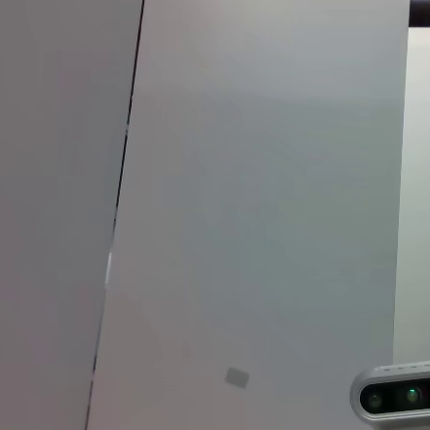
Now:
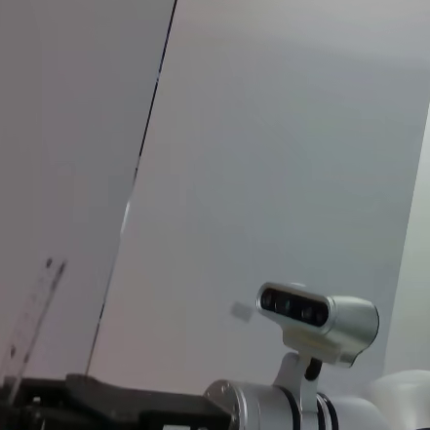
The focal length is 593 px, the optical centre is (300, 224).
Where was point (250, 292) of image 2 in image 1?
[243, 354]
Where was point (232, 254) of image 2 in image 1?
[221, 317]
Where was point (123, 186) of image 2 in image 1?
[100, 260]
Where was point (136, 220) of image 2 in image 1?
[118, 293]
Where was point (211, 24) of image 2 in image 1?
[174, 85]
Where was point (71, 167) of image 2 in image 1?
[44, 251]
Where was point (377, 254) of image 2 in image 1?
[369, 299]
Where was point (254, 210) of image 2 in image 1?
[238, 268]
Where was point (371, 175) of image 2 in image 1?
[353, 220]
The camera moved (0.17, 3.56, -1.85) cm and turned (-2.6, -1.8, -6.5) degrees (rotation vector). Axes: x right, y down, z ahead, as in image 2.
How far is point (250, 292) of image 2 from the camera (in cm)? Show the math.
In image 1: (243, 354)
Lens distortion: small
With the camera's turn undone = (243, 354) rotated by (2.6, 1.8, 6.5) degrees = (249, 320)
Disparity in y = 320 − 292 = 28 px
Pixels from centre = 320 − 224 = 96 px
Depth = (focal length × move down − pixels from centre × move ahead) ÷ disparity = (593 × 3.56 − 96 × (-1.85)) ÷ 28 = (2111.08 − (-177.6)) ÷ 28 = 2288.68 ÷ 28 = 81.7 cm
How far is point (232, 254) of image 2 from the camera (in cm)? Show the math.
In image 1: (221, 317)
Lens distortion: small
With the camera's turn undone = (221, 317) rotated by (2.6, 1.8, 6.5) degrees = (232, 281)
Disparity in y = 281 − 254 = 27 px
Pixels from centre = 281 − 224 = 57 px
Depth = (focal length × move down − pixels from centre × move ahead) ÷ disparity = (593 × 3.56 − 57 × (-1.85)) ÷ 27 = (2111.08 − (-105.45)) ÷ 27 = 2216.53 ÷ 27 = 82.1 cm
